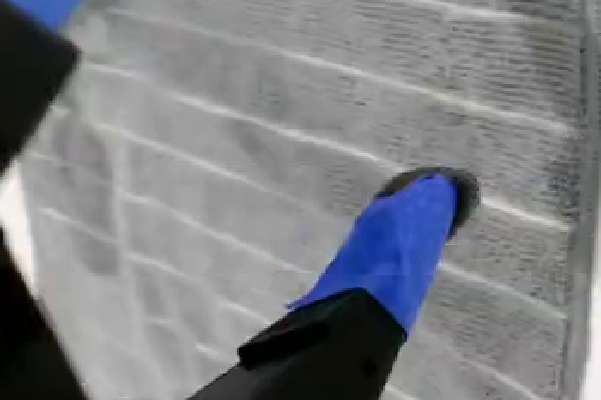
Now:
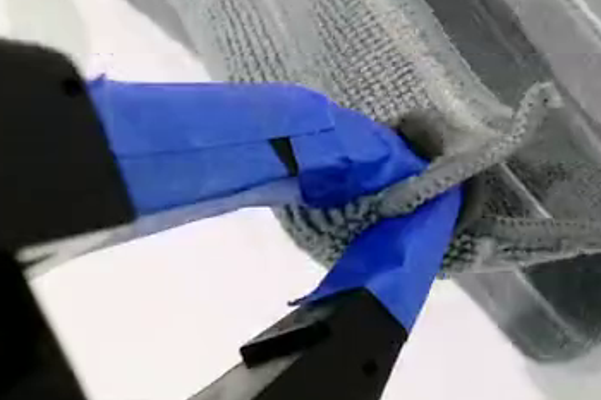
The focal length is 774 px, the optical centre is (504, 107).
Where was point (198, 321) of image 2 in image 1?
out of view
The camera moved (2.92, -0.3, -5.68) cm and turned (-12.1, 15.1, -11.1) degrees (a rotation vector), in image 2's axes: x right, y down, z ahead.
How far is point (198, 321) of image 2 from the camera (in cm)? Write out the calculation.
Match in image 1: out of view, so can't triangulate
Depth by eye ≈ 31.5 cm
